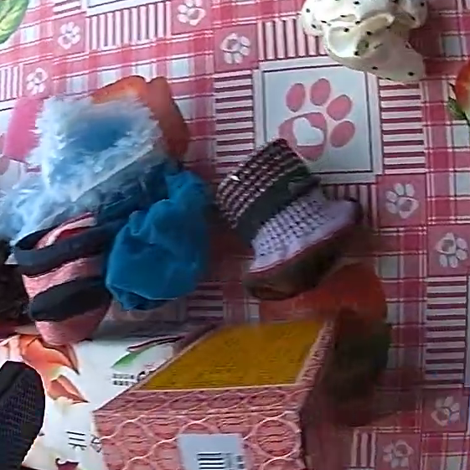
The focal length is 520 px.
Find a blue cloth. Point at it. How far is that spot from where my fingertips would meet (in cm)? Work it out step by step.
Where the fingertips would meet: pixel (259, 361), depth ≈ 12.9 cm
Blue cloth: pixel (158, 255), depth ≈ 26.5 cm
Forward = object depth − fingertip depth = 26.5 − 12.9 = 13.6 cm
Right of the fingertips ≈ -5.1 cm
Down from the fingertips ≈ -1.7 cm
Distance = √(forward² + right² + down²) = √(13.6² + (-5.1)² + (-1.7)²) = 14.6 cm
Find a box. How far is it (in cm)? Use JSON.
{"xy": [224, 452], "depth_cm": 15.8}
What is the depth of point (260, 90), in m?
0.305
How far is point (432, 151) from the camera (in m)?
0.281
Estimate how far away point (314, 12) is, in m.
0.255
